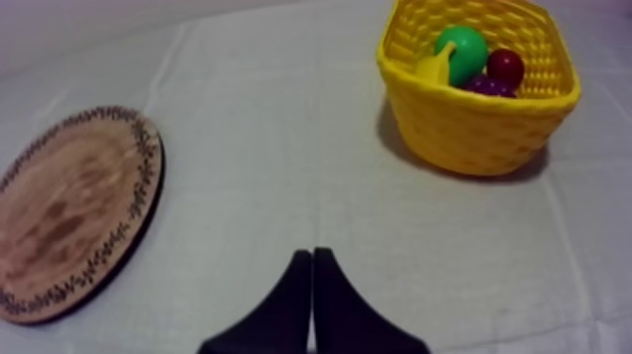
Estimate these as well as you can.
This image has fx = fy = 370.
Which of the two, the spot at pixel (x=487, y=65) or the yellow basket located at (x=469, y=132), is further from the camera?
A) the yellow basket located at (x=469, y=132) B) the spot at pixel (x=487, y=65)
B
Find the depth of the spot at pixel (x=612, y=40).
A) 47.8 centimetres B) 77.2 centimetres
A
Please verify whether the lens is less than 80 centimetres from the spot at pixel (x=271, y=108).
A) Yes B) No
A
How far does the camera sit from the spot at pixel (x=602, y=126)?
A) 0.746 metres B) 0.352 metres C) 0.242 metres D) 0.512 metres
B
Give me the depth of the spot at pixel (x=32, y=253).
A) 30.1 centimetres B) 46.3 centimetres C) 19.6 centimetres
A
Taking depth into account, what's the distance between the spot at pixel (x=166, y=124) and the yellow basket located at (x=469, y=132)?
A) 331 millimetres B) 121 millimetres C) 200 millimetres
A
